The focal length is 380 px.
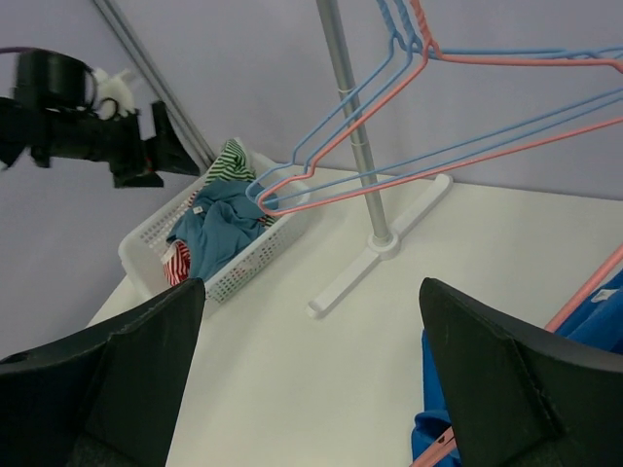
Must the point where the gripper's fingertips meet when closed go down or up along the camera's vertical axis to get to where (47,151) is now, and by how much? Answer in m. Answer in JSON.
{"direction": "up", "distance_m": 0.123}

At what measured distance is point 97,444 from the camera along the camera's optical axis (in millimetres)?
77

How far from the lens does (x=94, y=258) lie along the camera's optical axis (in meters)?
0.843

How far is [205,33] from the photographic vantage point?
711 millimetres

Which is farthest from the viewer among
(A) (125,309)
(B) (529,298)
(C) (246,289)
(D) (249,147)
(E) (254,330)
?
(D) (249,147)

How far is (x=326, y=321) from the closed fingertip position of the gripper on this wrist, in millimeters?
511

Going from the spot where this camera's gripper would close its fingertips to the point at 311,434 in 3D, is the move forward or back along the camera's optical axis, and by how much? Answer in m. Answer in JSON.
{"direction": "forward", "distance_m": 0.393}

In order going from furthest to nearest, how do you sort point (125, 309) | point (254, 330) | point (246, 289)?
point (125, 309)
point (246, 289)
point (254, 330)

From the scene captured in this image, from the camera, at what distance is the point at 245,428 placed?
1.886ft

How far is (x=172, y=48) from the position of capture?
77.9 cm

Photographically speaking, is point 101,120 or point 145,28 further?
point 145,28

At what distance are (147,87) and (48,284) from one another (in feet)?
1.576

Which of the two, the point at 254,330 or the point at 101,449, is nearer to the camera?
the point at 101,449

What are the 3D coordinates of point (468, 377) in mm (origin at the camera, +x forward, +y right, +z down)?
(104, 42, 38)

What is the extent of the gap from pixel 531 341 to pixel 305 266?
652 millimetres

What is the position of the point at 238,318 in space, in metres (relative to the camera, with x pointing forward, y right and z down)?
(0.701, -0.142, 0.149)

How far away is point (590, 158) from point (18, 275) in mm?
1022

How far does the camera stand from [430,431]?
35.9 centimetres

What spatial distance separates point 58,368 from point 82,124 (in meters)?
0.506

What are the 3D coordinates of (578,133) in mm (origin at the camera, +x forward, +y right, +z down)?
(549, 384, -152)

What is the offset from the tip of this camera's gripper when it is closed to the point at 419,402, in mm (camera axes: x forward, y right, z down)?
(377, 146, 209)

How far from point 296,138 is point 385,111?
0.772 ft

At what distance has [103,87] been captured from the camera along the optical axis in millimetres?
517

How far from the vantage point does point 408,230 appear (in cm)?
70.1

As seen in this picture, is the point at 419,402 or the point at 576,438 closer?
the point at 576,438

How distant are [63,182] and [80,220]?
8.6cm

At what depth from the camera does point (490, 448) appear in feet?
0.300
